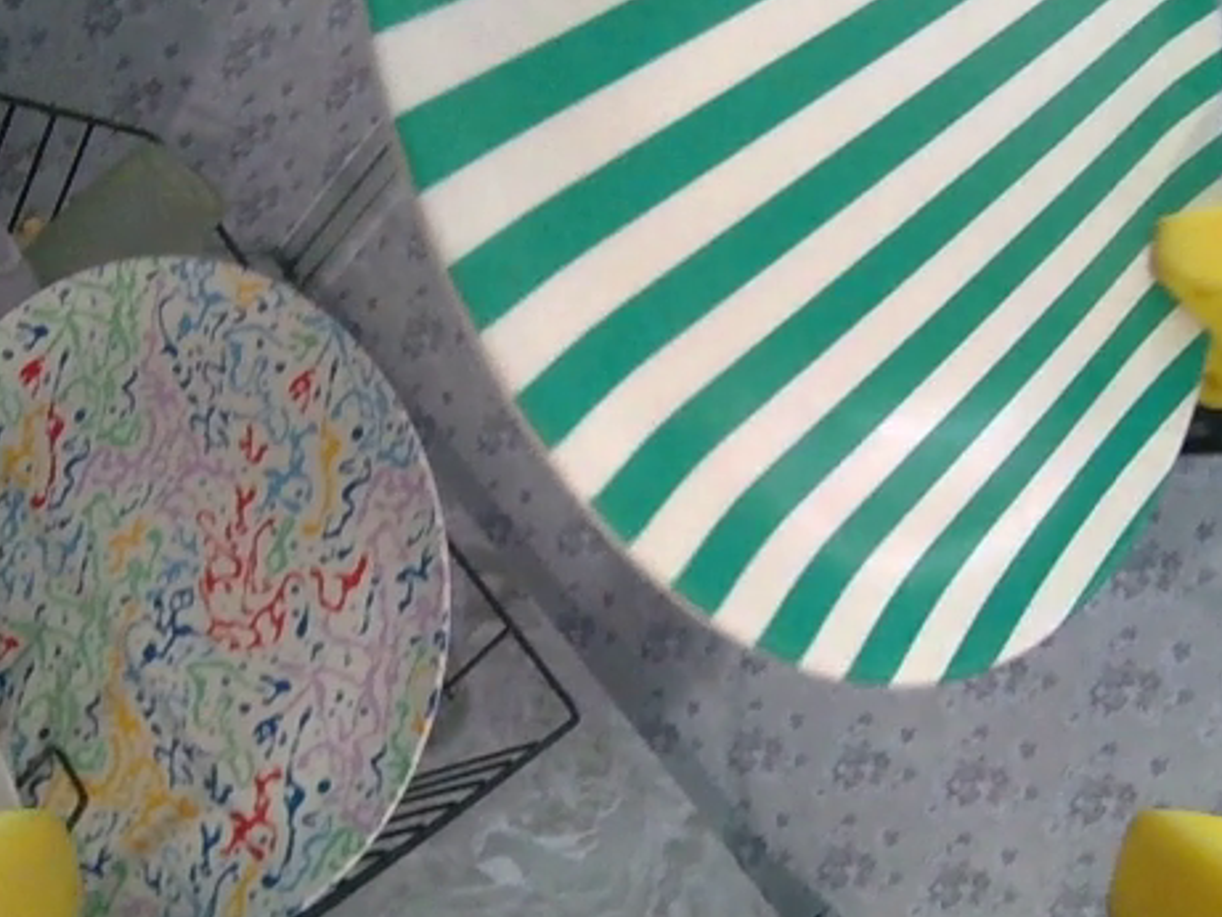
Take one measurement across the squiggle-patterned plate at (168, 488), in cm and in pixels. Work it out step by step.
Real size: about 24.6 cm
Edges: (57, 288), (338, 879)
Size in pixels = sqrt((338 - 57)^2 + (879 - 288)^2) = 654 px
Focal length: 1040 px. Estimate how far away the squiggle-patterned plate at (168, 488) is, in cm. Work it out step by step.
Depth = focal length * real size / size in pixels = 1040 * 24.6 / 654 = 39.1 cm
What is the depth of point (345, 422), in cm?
36.4
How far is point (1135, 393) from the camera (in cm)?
25.3
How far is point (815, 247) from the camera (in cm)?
18.6
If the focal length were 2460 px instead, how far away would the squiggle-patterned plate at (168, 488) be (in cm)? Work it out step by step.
Depth = focal length * real size / size in pixels = 2460 * 24.6 / 654 = 92.5 cm
